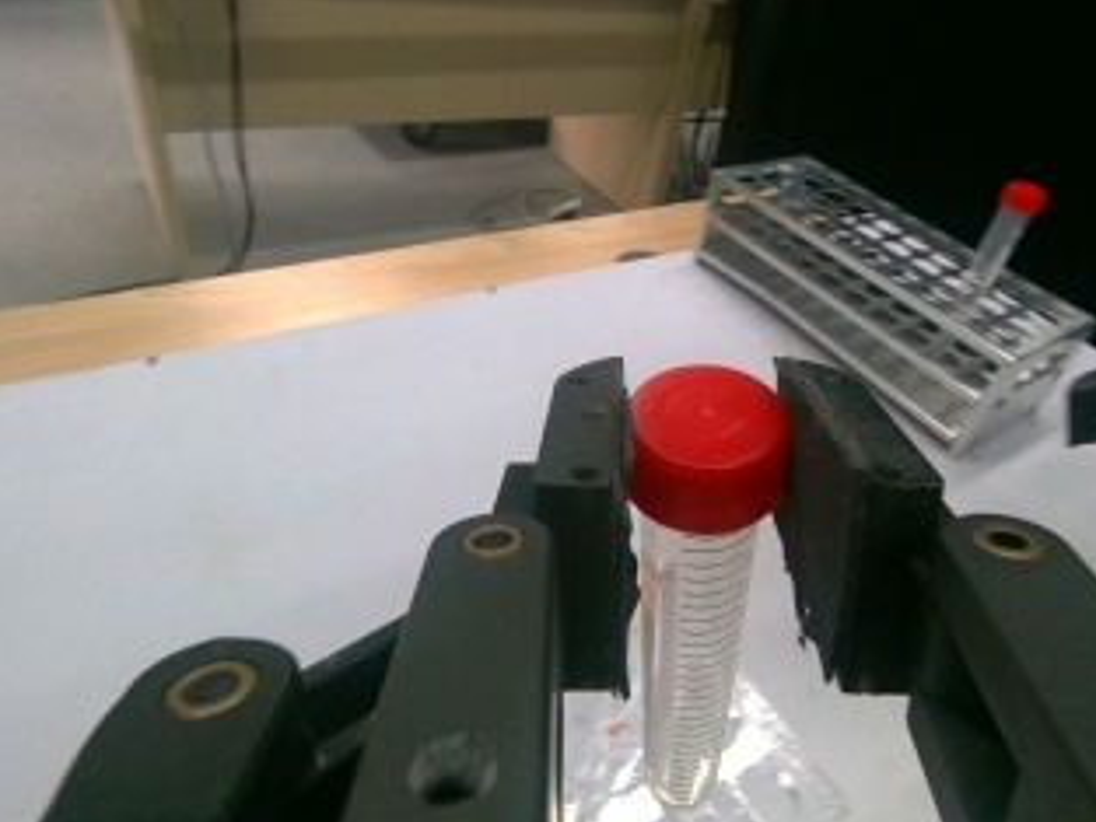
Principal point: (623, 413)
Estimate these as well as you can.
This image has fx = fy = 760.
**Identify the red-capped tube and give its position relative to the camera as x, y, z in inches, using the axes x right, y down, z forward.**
(0.4, 0.5, 3.8)

